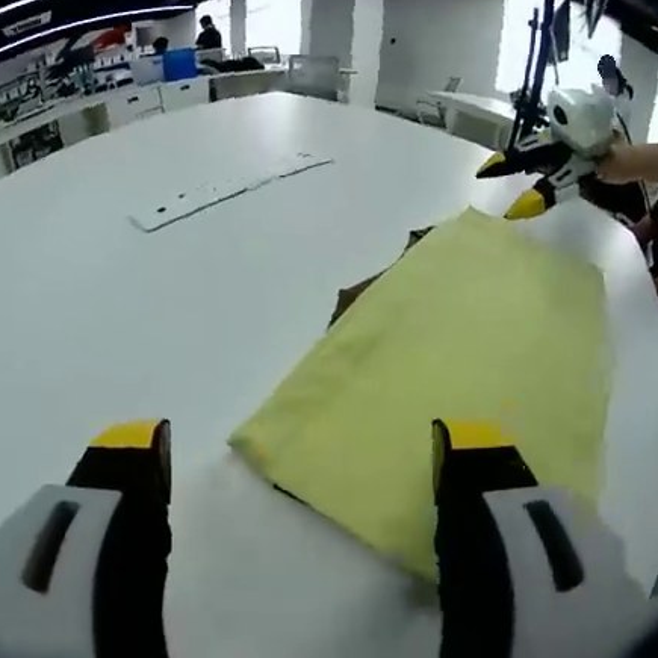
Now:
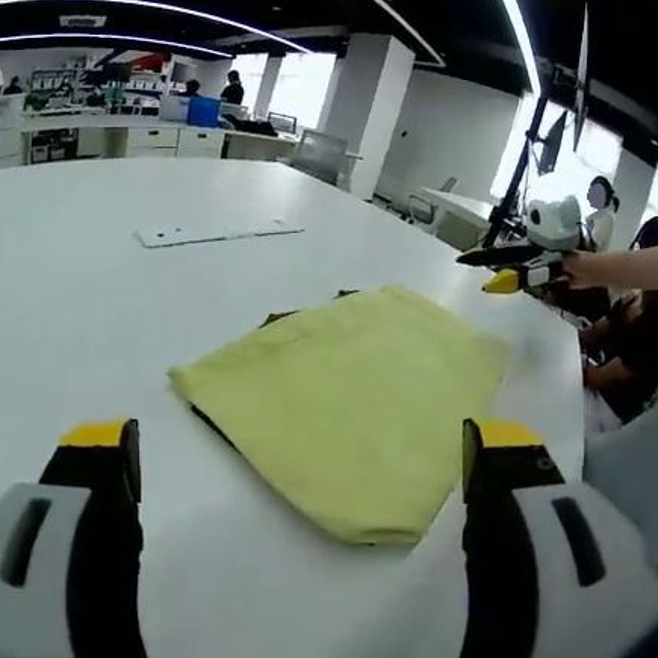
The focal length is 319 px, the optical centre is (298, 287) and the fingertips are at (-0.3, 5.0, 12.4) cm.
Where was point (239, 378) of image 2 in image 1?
[329, 414]
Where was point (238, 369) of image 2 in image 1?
[325, 401]
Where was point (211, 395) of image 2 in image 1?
[298, 460]
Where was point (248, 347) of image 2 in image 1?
[330, 358]
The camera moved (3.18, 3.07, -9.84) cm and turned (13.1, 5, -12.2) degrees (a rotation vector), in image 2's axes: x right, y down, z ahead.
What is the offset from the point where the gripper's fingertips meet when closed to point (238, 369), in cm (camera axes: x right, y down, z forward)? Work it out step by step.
Same point in image 1: (325, 401)
Lens distortion: small
Corrected for the turn = (325, 401) rotated by (-13.1, -5, 12.2) degrees = (263, 492)
Parallax in y = 492 - 369 = 123 px
Pixels from centre = 492 - 287 = 205 px
Depth = (focal length · move down - pixels from centre · move ahead) / parallax = (319 · 3.07 - 205 · (-9.84)) / 123 = (979.33 - (-2017.2)) / 123 = 2996.53 / 123 = 24.4 cm
Right of the camera ≈ -4.8 cm
Down from the camera ≈ 6.5 cm
Offset = (right, down, depth) - fingertips = (-4.8, 6.5, 24.4) - (-0.3, 5.0, 12.4) = (-4.5, 1.5, 12.0) cm
Between the fingers? no
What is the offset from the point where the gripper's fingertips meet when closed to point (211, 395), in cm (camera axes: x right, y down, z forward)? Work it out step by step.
Same point in image 1: (298, 460)
Lens distortion: significant, but it mostly cancels in the depth
Corrected for the turn = (298, 460) rotated by (-13.1, -5, 12.2) degrees = (216, 564)
Parallax in y = 564 - 395 = 169 px
Pixels from centre = 564 - 287 = 277 px
Depth = (focal length · move down - pixels from centre · move ahead) / parallax = (319 · 3.07 - 277 · (-9.84)) / 169 = (979.33 - (-2725.68)) / 169 = 3705.01 / 169 = 21.9 cm
Right of the camera ≈ -6.4 cm
Down from the camera ≈ 8.0 cm
Offset = (right, down, depth) - fingertips = (-6.4, 8.0, 21.9) - (-0.3, 5.0, 12.4) = (-6.1, 3.0, 9.5) cm
Between the fingers? no
